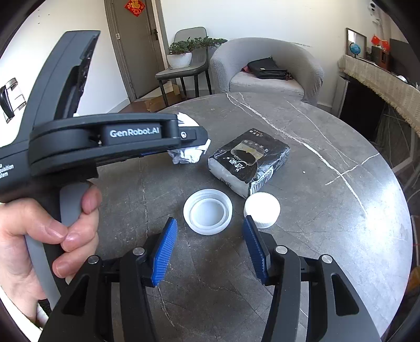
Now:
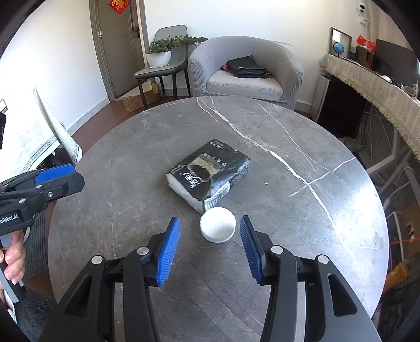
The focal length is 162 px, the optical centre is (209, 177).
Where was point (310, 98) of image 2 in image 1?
[330, 100]
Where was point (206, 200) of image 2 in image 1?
[253, 183]
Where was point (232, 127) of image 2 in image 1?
[265, 121]
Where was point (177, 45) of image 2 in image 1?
[198, 47]
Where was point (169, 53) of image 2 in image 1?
[190, 54]
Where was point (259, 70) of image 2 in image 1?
[280, 71]
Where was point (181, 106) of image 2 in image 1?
[212, 100]
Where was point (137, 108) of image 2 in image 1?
[159, 109]
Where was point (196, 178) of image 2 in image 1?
[240, 162]
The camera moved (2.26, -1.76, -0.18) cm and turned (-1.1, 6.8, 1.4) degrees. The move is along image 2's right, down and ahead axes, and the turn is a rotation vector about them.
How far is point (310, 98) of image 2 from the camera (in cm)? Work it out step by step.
In image 1: (330, 100)
Lens distortion: too large to triangulate
Estimated depth ~ 122.9 cm
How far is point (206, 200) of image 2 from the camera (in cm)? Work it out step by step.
In image 1: (253, 183)
Lens distortion: small
Corrected for the turn = (253, 183) rotated by (1.1, -6.8, -1.4) degrees = (233, 179)
Disparity in x = 233 - 206 = 27 px
Pixels from centre = 233 - 209 = 24 px
Depth = (focal length * move right - pixels from centre * move ahead) / disparity = (162 * 2.26 - 24 * (-0.18)) / 27 = (366.12 - (-4.32)) / 27 = 370.44 / 27 = 13.7 cm
